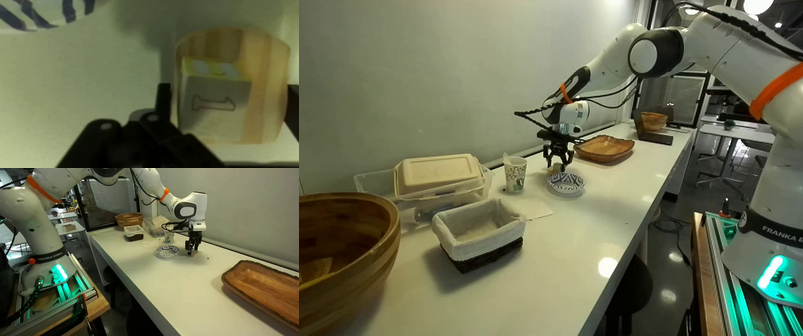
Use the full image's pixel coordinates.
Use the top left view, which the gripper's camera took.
The white block @ (213, 105) sits 129 mm from the camera.
Between the striped wooden plaque @ (266, 85) and the white block @ (213, 105), the distance is 42 mm.
The estimated depth of pixel (148, 120) from the camera is 120 mm.
Weighing pixel (239, 100) against the striped wooden plaque @ (266, 85) for camera distance, the nearer is pixel (239, 100).
The camera is separated from pixel (139, 73) by 177 mm.
Pixel (117, 113) appears at a camera distance of 188 mm.
Comparing pixel (28, 152) with pixel (215, 158), the nearer to the camera is pixel (215, 158).
